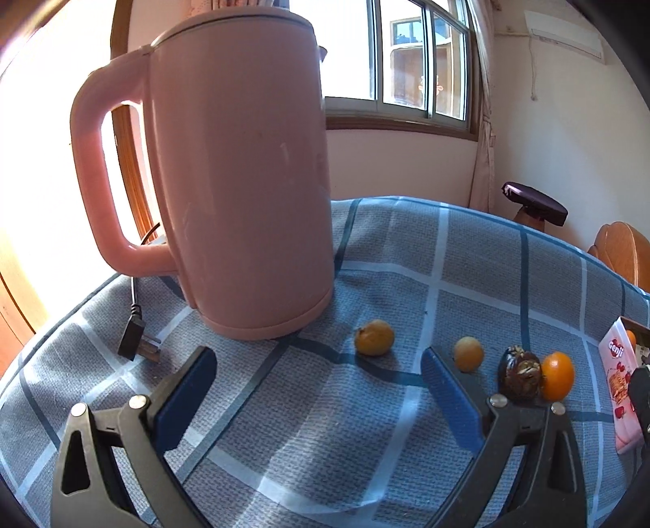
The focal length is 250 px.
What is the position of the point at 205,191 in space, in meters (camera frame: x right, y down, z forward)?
(-0.064, -0.049, 0.126)

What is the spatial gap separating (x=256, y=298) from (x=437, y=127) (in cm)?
166.5

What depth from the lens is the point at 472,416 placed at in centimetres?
6.1

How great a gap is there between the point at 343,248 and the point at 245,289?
133 mm

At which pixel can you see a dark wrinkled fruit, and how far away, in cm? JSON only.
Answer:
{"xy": [521, 374], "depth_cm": 11.9}

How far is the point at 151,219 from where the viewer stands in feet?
2.343

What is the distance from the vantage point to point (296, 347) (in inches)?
7.11

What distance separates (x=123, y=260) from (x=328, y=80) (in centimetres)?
115.9

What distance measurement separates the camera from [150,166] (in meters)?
0.120

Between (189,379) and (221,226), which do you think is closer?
(189,379)

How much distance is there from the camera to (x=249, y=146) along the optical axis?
117mm

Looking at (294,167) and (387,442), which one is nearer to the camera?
(387,442)

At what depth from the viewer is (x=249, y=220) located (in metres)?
0.141

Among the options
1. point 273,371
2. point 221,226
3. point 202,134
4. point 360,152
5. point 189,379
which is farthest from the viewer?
point 360,152

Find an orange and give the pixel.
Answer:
(557, 376)

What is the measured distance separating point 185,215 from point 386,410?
172 mm

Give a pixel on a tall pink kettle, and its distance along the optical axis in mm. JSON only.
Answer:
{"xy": [240, 170], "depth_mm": 123}

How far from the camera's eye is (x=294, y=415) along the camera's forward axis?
13.6cm

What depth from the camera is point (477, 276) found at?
208 millimetres

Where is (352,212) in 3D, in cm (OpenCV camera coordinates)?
(4.0, -7.5, 27.7)
